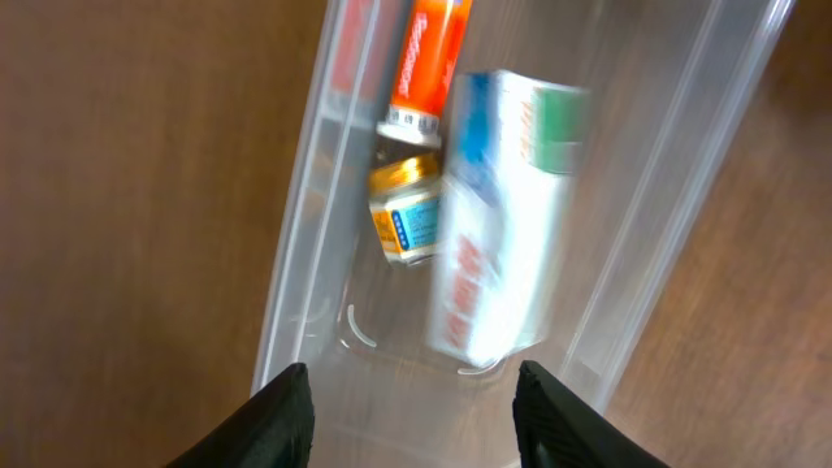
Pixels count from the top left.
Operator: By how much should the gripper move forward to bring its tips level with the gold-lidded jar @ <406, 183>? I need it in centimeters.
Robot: I'd say 12.3 centimeters.
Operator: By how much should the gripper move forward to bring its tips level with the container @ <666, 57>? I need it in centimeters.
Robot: I'd say 16.8 centimeters.
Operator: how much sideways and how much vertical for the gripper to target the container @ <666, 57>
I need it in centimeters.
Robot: Slide 13.0 centimeters right and 5.9 centimeters up.
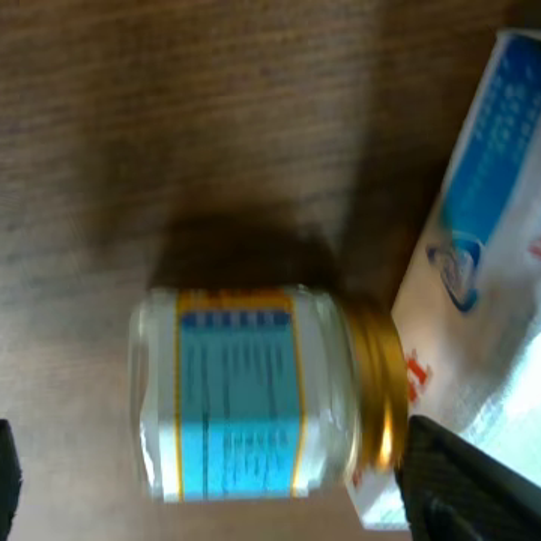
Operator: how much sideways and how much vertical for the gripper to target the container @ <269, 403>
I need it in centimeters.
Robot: Slide 1.0 centimeters right and 1.4 centimeters up.
